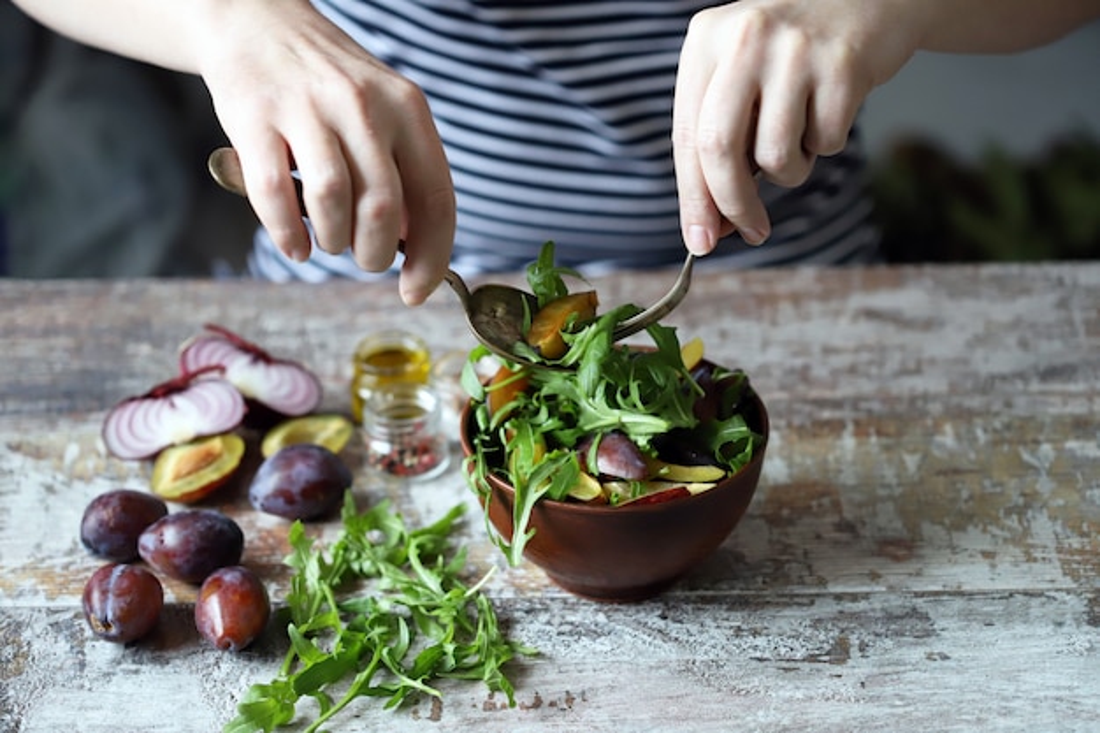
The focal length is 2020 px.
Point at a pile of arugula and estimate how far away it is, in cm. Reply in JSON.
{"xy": [586, 408], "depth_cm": 88.7}
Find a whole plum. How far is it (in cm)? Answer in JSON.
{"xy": [192, 544], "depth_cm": 92.7}
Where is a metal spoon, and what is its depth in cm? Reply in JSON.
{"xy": [485, 299], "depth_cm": 93.7}
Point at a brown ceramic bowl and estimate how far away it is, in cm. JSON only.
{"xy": [629, 529], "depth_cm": 87.2}
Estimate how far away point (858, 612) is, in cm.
91.5
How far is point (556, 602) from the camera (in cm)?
92.7
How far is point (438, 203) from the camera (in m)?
0.857
